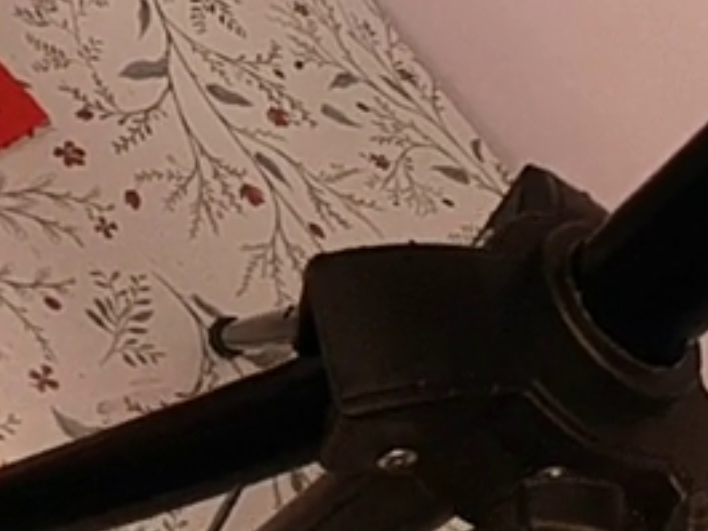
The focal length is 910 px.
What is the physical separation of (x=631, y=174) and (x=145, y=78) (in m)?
0.330

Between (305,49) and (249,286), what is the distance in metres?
0.221

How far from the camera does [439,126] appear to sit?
25.42 inches

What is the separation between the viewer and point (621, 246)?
0.317 feet

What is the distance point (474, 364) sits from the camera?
9.4cm

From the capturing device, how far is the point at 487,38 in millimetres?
656

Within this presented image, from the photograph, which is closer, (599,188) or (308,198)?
(308,198)

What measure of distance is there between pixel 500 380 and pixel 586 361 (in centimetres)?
1.1

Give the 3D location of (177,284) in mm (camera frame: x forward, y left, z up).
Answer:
(441, 86, -10)

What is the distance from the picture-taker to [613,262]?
0.097 meters

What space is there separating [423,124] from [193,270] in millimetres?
250

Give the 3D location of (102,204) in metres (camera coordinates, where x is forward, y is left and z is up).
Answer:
(0.443, 0.125, 0.027)

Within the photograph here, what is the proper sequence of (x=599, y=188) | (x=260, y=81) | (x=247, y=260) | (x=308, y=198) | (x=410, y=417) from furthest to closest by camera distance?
1. (x=599, y=188)
2. (x=260, y=81)
3. (x=308, y=198)
4. (x=247, y=260)
5. (x=410, y=417)

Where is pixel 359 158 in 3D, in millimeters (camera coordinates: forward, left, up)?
(576, -3, 67)

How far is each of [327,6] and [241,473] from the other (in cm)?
59.9

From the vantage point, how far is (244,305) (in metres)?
0.456

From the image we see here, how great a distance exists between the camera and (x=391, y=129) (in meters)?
0.613

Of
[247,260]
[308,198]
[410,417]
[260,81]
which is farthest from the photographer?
[260,81]

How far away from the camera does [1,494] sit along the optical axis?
116mm

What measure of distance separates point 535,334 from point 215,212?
397 millimetres

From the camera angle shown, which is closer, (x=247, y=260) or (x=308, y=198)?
(x=247, y=260)

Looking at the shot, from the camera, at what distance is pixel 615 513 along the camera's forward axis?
0.086 m

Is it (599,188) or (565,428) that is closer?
(565,428)
